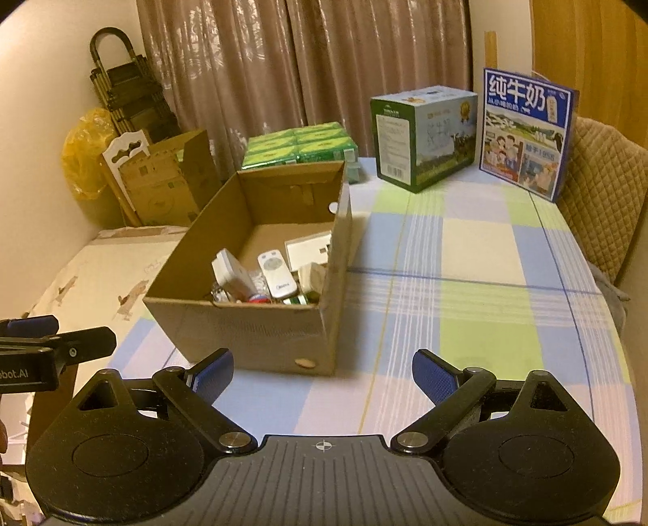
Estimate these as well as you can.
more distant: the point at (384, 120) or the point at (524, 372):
The point at (384, 120).
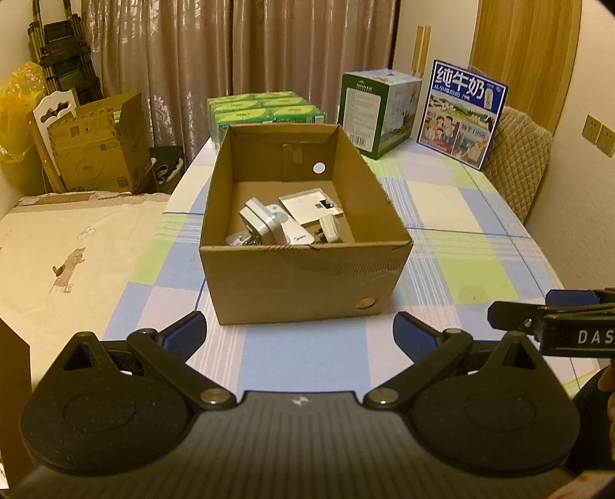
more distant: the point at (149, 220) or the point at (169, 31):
The point at (169, 31).
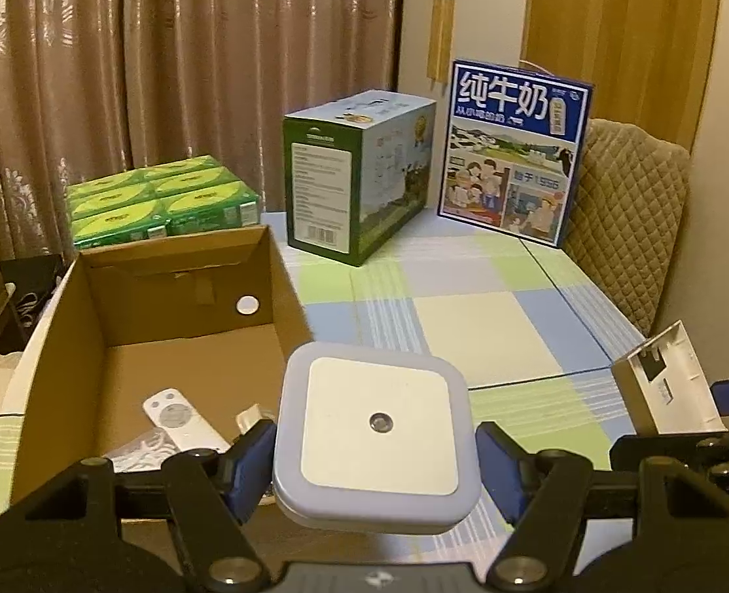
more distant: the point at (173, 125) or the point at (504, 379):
The point at (173, 125).
